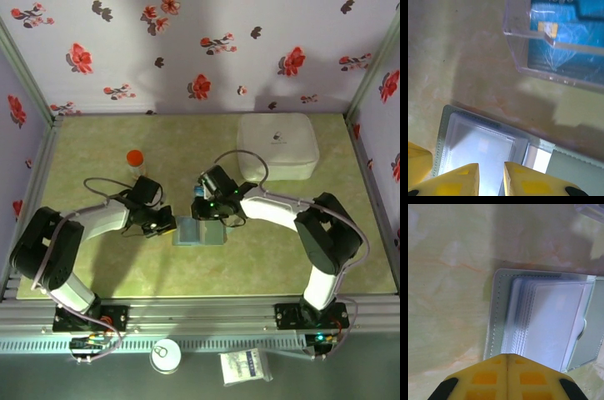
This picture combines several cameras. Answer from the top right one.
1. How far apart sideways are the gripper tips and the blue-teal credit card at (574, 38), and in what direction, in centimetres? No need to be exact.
right by 4
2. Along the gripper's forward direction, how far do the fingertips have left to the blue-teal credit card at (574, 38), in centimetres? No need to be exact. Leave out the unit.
3
